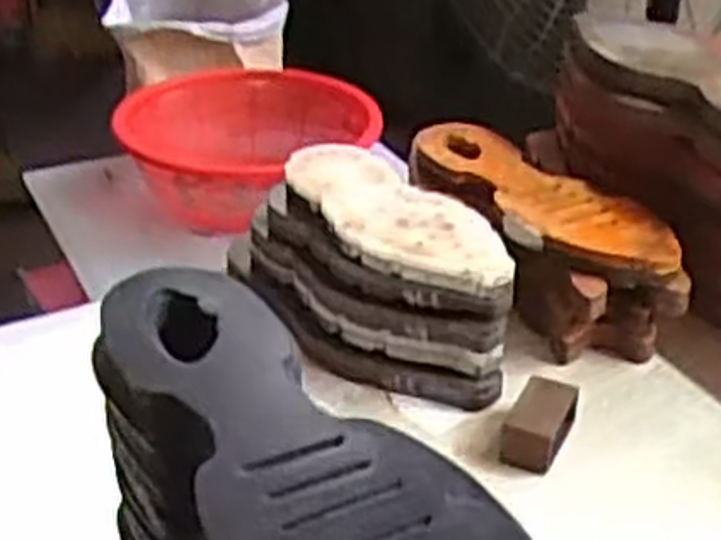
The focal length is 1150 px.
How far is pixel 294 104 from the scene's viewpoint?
188.2 centimetres

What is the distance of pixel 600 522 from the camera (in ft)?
2.545

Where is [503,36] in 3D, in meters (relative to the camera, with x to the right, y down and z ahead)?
(0.180, -0.293, 1.438)

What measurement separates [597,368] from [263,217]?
30.6 centimetres

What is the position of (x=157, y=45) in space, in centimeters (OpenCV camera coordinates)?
(-36.3, -40.3, 206.1)

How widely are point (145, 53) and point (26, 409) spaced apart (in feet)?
4.550

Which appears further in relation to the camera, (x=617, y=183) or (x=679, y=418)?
(x=617, y=183)

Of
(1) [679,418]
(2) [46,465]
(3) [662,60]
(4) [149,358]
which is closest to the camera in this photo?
(4) [149,358]

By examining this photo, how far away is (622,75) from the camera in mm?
955

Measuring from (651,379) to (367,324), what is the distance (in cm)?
22.6

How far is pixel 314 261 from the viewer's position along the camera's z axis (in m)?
0.888

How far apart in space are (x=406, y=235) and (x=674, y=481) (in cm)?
25.7

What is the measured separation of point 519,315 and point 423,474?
455 millimetres

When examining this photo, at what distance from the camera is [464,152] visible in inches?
39.92

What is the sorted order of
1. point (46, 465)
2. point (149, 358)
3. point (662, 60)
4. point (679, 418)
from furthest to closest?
point (662, 60)
point (679, 418)
point (46, 465)
point (149, 358)

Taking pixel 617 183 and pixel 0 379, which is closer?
pixel 0 379

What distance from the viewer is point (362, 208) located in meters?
0.876

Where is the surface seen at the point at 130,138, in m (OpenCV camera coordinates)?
(-0.367, -0.210, 1.837)

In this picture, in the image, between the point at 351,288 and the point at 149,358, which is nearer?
the point at 149,358

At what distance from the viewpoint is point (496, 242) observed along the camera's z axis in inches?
31.93

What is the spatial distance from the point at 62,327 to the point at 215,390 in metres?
0.470

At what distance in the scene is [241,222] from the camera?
5.416ft

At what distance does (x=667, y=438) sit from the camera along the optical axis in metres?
0.820
